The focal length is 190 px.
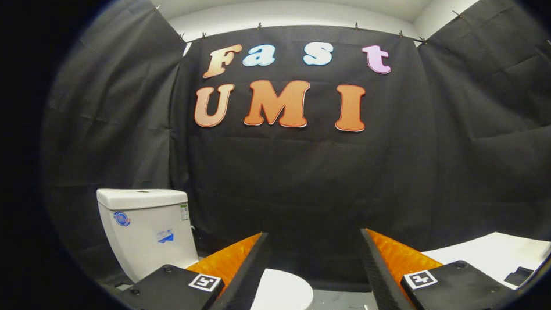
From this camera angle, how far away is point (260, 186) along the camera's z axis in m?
1.182

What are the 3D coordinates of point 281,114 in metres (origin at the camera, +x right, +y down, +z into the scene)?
(0.028, -0.287, 1.171)

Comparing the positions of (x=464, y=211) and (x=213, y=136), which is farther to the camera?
(x=213, y=136)

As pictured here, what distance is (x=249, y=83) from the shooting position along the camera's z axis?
1266mm

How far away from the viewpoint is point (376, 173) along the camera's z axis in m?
0.979

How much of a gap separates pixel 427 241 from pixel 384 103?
107.5 cm

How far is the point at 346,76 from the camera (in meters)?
1.076

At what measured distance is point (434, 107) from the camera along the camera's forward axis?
0.867 m

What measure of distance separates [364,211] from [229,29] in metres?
2.134

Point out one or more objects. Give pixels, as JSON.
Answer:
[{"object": "tank", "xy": [145, 226]}, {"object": "closed toilet lid", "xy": [281, 297]}]

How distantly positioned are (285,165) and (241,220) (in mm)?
535

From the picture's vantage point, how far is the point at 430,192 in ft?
2.719

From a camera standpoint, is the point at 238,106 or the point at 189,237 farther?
the point at 238,106

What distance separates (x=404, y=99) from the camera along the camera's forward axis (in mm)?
944

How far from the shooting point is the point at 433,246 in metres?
0.747

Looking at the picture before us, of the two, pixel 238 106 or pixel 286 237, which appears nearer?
pixel 286 237

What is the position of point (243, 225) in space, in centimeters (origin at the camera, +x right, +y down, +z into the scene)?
(-24.0, 54.8, 121.5)

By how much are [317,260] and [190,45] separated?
92.72 inches
